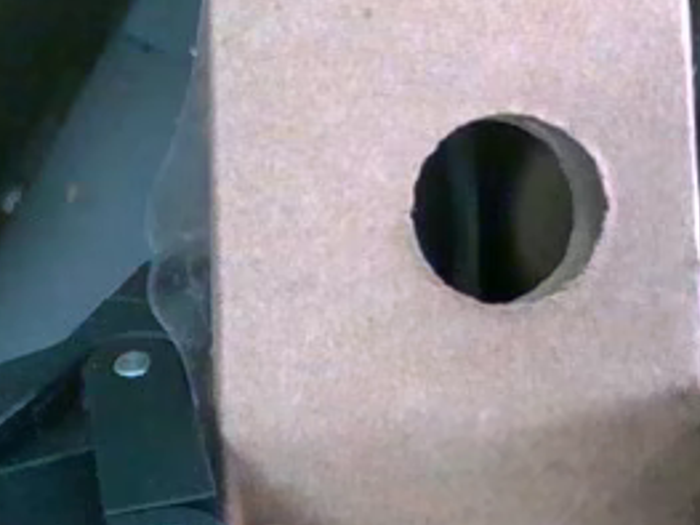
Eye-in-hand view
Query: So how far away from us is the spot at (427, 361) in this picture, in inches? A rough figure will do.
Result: ~5 in
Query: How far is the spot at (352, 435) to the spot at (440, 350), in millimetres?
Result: ~12 mm
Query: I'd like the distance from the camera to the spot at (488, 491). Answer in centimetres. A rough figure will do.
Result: ~12 cm
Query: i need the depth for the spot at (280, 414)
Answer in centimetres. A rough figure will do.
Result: ~11 cm
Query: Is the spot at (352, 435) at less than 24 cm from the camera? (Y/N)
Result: Y
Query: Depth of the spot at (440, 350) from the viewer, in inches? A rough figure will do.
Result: ~5 in
